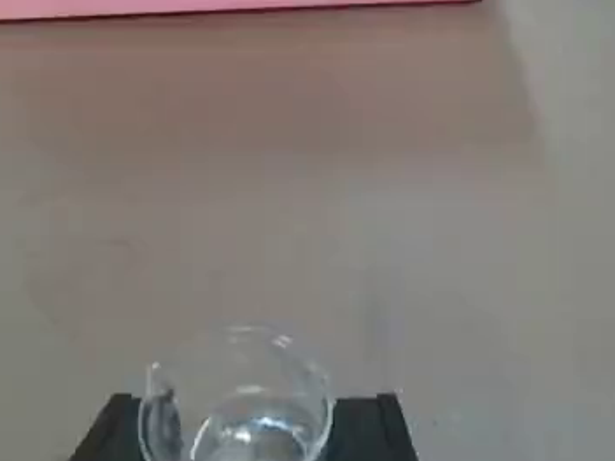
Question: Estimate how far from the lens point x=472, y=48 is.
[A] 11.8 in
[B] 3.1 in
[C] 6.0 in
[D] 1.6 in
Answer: [A]

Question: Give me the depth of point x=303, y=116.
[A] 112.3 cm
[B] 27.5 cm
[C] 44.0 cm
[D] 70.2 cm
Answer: [B]

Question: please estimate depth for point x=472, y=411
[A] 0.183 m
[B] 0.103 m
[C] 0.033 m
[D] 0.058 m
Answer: [A]

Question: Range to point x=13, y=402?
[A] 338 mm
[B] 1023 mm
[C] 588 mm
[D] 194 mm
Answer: [D]

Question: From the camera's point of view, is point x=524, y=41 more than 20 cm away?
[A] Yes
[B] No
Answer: [A]

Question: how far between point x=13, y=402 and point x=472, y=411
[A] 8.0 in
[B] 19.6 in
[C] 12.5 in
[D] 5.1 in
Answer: [D]

